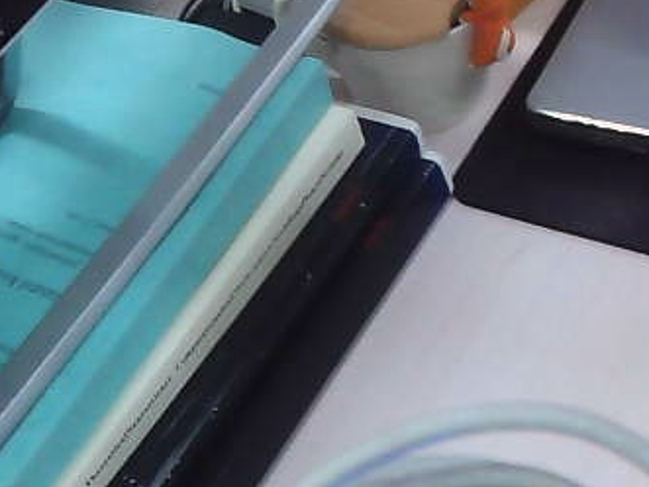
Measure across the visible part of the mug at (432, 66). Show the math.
Real size ≈ 9.3 cm
Endpoints: (349, 93), (513, 40)
Apparent size = sqrt((513 - 349)^2 + (93 - 40)^2) = 172 px
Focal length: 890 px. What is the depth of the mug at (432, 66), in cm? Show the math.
Distance = focal length * real size / apparent size = 890 * 9.3 / 172 = 48.1 cm
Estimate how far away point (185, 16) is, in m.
0.64
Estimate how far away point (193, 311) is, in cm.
39.6
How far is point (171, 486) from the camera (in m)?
0.38
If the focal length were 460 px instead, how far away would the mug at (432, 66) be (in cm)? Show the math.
Distance = focal length * real size / apparent size = 460 * 9.3 / 172 = 24.9 cm
